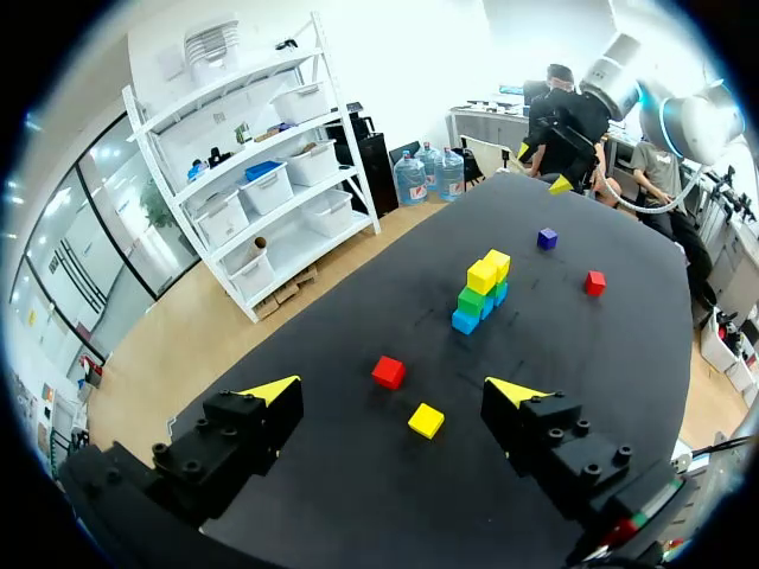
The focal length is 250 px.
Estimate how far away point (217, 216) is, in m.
1.05
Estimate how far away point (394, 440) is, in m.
0.27
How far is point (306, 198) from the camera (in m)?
1.38
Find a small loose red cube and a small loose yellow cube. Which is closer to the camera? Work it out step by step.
Small loose red cube: pixel (388, 371), depth ≈ 30.6 cm
Small loose yellow cube: pixel (426, 420), depth ≈ 25.2 cm
Compare the depths: 25.2 < 30.6
Closer: small loose yellow cube
